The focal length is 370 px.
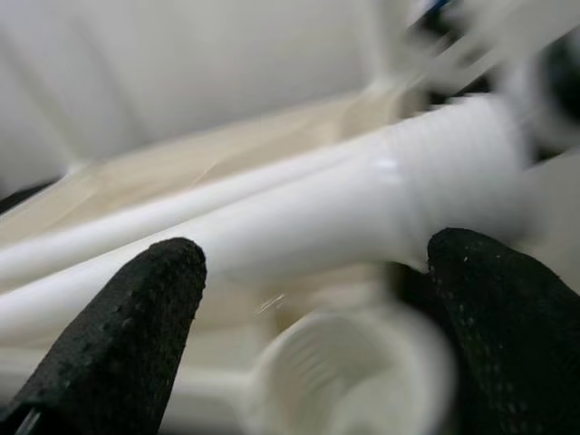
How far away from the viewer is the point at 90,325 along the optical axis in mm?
63

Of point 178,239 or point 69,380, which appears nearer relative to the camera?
point 69,380

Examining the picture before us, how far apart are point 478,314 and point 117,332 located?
6.8cm

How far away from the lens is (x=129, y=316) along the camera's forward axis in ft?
0.21

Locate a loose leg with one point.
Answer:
(362, 204)

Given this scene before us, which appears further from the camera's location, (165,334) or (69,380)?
(165,334)

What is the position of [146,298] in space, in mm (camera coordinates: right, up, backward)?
(-27, -16, -69)

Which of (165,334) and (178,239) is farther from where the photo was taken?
(178,239)

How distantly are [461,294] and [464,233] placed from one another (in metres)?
0.02

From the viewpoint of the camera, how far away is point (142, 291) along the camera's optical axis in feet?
0.23

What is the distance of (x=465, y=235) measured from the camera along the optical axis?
0.293 ft

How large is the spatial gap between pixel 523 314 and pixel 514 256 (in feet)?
0.05

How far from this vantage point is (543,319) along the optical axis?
0.06 m

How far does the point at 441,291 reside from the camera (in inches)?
3.62

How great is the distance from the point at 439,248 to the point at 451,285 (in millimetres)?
11

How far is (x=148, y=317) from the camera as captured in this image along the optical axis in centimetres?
6.8

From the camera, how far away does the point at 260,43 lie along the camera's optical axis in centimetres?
52.1

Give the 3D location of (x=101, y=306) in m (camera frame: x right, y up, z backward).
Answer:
(-0.035, -0.017, -0.067)
